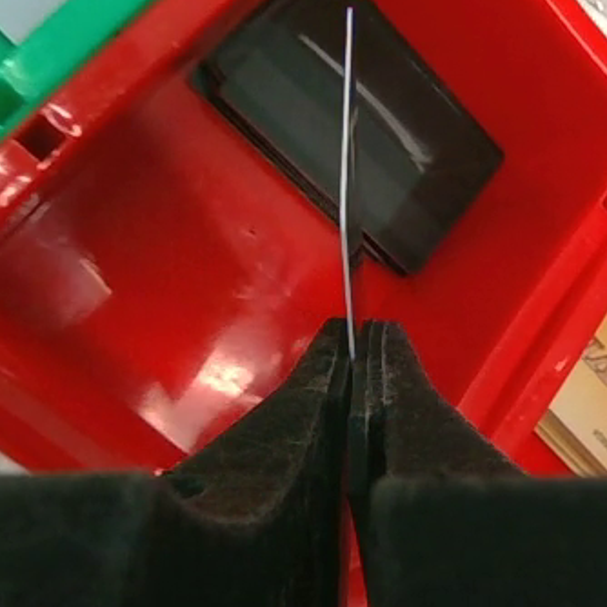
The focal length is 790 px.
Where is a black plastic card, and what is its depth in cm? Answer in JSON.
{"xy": [271, 75], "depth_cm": 23.8}
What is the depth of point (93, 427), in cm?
18.2
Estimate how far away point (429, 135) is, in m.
0.263
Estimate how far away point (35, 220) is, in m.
0.218
